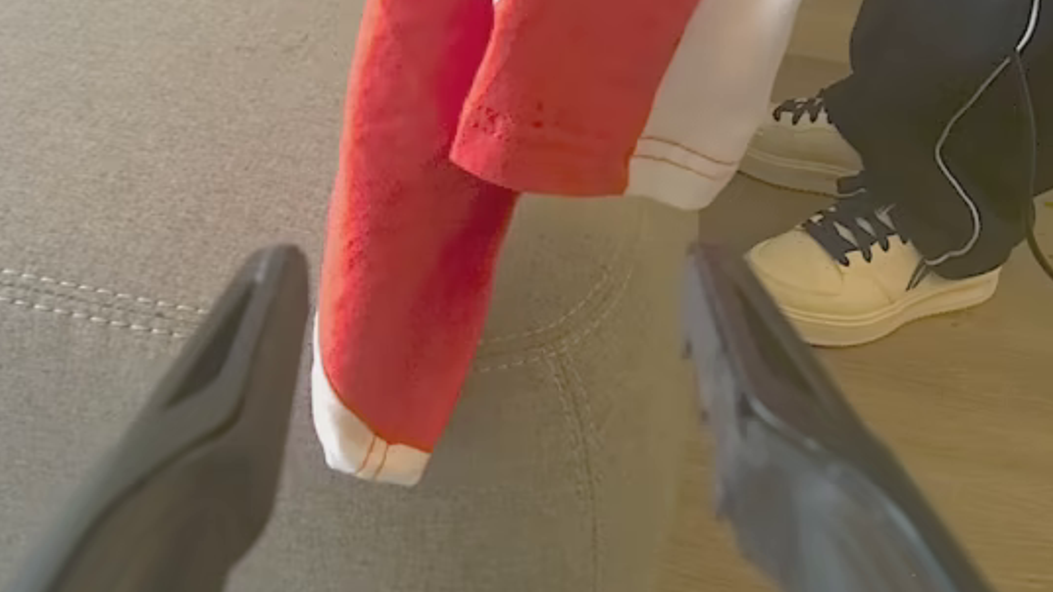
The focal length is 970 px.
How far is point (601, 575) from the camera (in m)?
0.358
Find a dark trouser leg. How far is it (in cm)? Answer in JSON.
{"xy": [967, 6], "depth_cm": 81.0}
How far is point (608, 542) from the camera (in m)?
0.356
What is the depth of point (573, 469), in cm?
33.3
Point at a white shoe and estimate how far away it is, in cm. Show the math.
Position in the image: (846, 277)
Endpoints: (849, 197), (895, 330)
Size in pixels = √((895 − 849)² + (330 − 197)²) = 141 px
True size ≈ 13.6 cm
Depth = focal length × true size ÷ size in pixels = 970 × 13.6 ÷ 141 = 93.6 cm
